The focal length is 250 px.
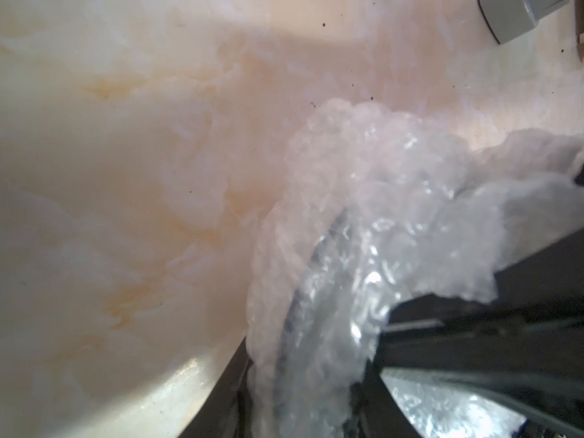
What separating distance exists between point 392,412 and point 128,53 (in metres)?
0.129

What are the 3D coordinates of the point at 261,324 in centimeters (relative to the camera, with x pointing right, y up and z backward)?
(-0.9, -2.9, -7.2)

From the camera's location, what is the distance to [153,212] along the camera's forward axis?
9.3 cm

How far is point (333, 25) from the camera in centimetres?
12.3

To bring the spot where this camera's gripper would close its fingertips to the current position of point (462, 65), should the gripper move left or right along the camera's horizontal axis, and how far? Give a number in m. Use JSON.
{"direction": "right", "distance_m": 0.129}

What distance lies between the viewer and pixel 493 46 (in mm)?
202

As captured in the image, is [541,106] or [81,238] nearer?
[81,238]

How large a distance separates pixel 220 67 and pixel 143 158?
0.046 meters

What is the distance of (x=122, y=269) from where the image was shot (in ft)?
0.295

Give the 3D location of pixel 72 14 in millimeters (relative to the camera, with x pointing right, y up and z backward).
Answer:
(-69, 60, -77)

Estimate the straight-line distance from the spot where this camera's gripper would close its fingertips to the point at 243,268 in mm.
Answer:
39

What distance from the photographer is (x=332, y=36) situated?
0.123 metres

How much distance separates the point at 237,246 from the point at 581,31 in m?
0.513

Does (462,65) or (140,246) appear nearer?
(140,246)

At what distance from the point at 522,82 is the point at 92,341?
37.2cm

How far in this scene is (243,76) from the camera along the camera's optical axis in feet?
0.341

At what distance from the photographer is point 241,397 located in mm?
69

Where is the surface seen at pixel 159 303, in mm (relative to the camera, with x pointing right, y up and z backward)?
(-51, -30, -96)

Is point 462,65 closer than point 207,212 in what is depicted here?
No

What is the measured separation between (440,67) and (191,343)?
0.720 feet

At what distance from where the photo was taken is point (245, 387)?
0.072m

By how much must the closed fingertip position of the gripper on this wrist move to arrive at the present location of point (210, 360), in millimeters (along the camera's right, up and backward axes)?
(-37, -9, -11)

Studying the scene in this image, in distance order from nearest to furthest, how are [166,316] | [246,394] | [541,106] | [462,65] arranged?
1. [246,394]
2. [166,316]
3. [462,65]
4. [541,106]

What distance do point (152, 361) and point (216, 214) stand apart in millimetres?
58

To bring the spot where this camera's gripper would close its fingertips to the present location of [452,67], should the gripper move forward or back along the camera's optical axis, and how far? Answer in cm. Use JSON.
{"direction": "forward", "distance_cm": 7.9}

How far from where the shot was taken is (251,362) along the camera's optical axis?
0.078 m

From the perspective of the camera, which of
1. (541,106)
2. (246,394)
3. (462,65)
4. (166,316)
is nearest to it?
(246,394)
